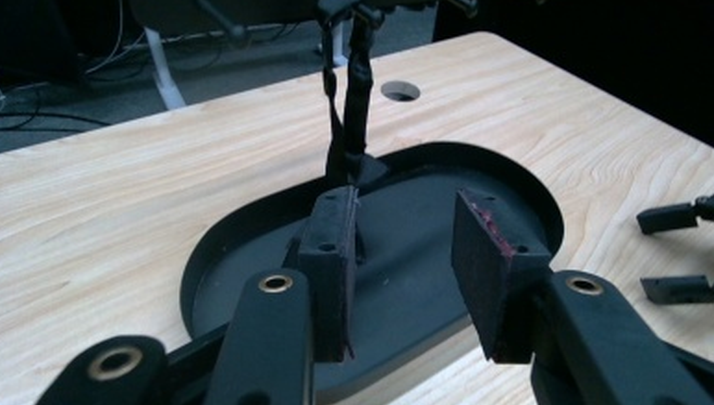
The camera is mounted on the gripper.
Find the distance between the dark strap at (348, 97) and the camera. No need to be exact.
Approximately 0.23 metres
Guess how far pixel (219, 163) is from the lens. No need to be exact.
Approximately 0.38 metres
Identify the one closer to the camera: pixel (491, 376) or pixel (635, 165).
Pixel (491, 376)
